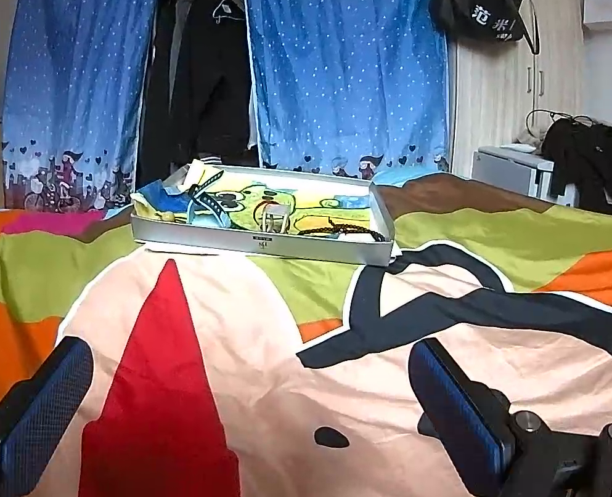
How far is the shallow white box at [264, 243] away from the black bag at [479, 0]? Report lengths in cm. Leave out the unit. Answer: 107.5
What's the distance from my viewpoint to the bright cartoon bedspread at [269, 395]? Report lengths in cm. Leave out the unit. Answer: 34.6
The point at [245, 386] to the blue dotted curtain wardrobe at [226, 37], how far? Report lengths in cm. Leave out the unit. Answer: 116.7
Camera distance of the blue dotted curtain wardrobe at [226, 37]? Report lengths in cm. Leave out the unit. Answer: 112.8
Out of the shallow white box at [264, 243] and the black bag at [479, 0], which one is the farther away? Answer: black bag
Give me the range from the camera to the point at [565, 358]. Report lengths in cm. Leave out the unit. Answer: 34.0
